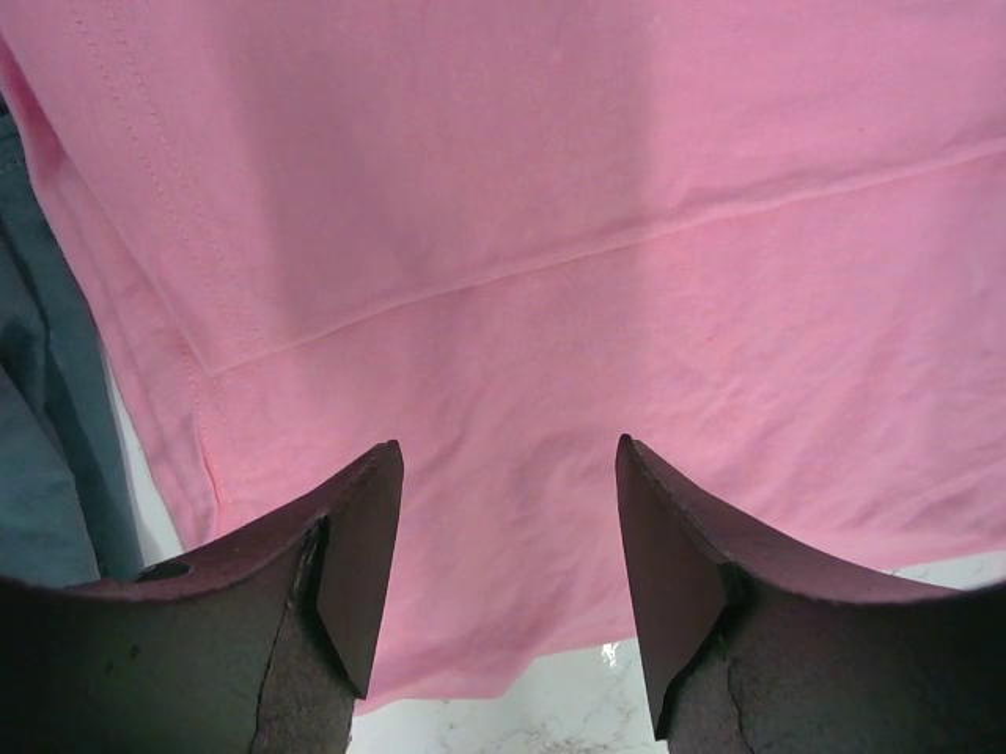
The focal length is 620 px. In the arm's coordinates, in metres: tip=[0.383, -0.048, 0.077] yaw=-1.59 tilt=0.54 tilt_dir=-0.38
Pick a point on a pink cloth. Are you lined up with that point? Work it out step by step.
Pink cloth: at (500, 236)
Spot straight below the gripper: (467, 364)
Error right in the image: about 0.012 m
Error up in the image: about 0.042 m
Image right, in the arm's axes = (cos(yaw), sin(yaw)) = (cos(-1.59), sin(-1.59)) = (-0.019, -1.000)
Image up, in the arm's axes = (-sin(yaw), cos(yaw)) = (1.000, -0.019)
Move = error right * image right + error up * image up = 0.012 * (-0.019, -1.000) + 0.042 * (1.000, -0.019) = (0.042, -0.013) m
Target = tip + move = (0.383, -0.048) + (0.042, -0.013) = (0.425, -0.061) m
Length of the move = sqrt(0.042^2 + (-0.013)^2) = 0.044 m
Lined up (within 0.02 m)? 0.044 >= 0.02, so no
